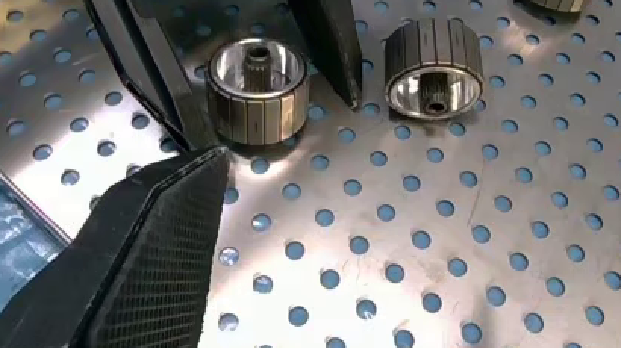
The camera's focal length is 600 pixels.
Question: Estimate the metal roller at (432, 56)'s real width, not how big it looks in the image. Use cm. Reply in plain English.
Answer: Around 3.3 centimeters, I'd say.

